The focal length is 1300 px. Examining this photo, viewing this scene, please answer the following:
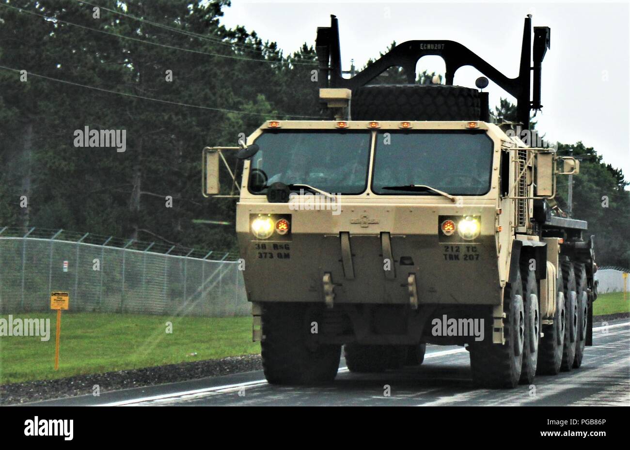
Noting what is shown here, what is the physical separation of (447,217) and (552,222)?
5.63 m

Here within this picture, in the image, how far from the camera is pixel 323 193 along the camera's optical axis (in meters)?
15.3

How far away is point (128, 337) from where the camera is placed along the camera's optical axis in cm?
3059

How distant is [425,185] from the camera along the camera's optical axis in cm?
1530

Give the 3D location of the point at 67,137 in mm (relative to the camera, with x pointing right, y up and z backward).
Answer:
(-11345, 3992, -59594)

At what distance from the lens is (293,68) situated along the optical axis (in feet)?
257

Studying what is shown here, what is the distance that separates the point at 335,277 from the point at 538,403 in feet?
9.27

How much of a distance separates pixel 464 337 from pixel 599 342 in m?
14.6

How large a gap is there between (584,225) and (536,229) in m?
4.92

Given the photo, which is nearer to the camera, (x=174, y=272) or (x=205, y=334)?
(x=205, y=334)

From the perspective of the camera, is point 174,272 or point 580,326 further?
point 174,272

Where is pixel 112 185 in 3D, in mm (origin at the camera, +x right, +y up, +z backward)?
(-9469, 1860, -60938)

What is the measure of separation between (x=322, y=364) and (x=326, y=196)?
325 centimetres

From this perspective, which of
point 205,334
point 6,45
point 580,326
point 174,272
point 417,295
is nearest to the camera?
point 417,295

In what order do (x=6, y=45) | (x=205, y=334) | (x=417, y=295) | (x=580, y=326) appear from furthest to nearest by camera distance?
(x=6, y=45) → (x=205, y=334) → (x=580, y=326) → (x=417, y=295)

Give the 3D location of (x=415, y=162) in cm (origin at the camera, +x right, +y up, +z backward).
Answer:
(119, 75, -1552)

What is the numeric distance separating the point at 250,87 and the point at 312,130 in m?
56.7

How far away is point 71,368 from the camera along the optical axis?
21.0m

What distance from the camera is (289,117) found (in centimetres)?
7244

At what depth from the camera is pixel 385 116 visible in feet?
55.0

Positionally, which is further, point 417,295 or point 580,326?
point 580,326

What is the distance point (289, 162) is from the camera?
15727 millimetres

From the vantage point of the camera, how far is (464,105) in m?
16.6
